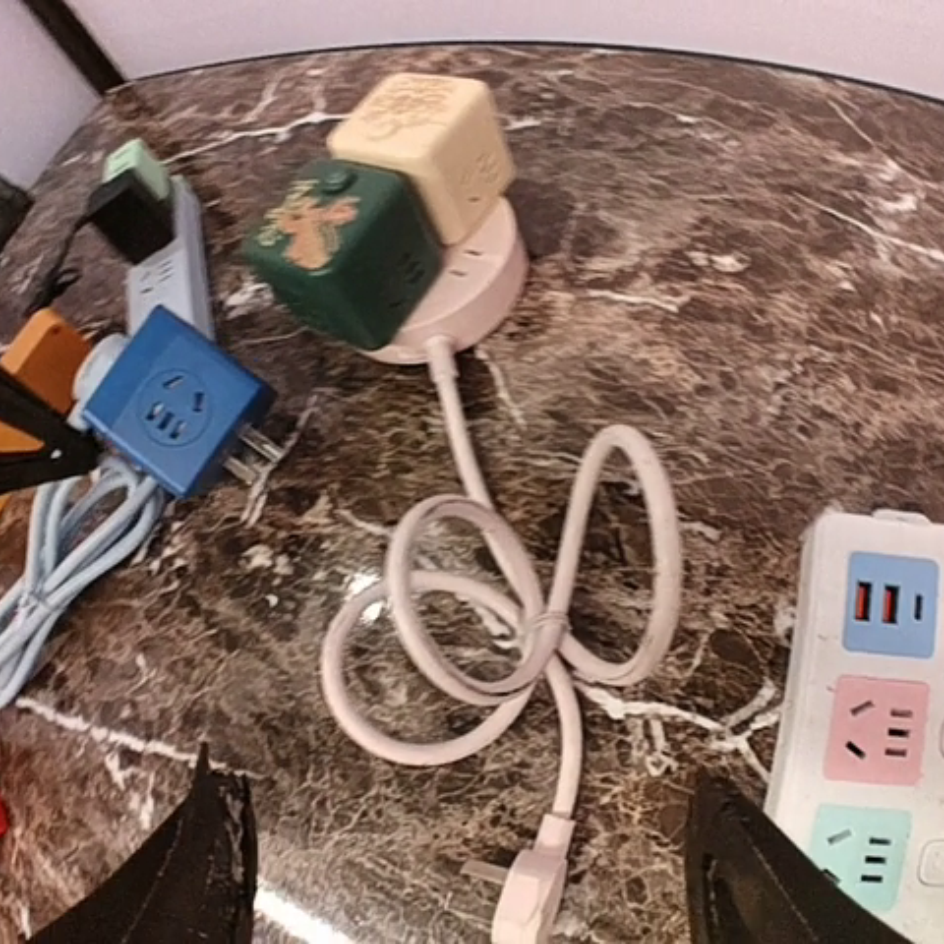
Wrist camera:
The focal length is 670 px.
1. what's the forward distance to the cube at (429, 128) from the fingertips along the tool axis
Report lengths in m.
The cube at (429, 128) is 0.222 m ahead.
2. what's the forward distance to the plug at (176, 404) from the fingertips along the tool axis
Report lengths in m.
The plug at (176, 404) is 0.178 m ahead.
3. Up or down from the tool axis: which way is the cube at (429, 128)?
It's up in the gripper's frame.
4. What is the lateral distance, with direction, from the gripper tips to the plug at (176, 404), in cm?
Roughly 12.7 cm left.
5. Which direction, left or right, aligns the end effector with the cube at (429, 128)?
Confirmed: left.
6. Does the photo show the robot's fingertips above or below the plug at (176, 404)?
In the photo, the robot's fingertips are below the plug at (176, 404).
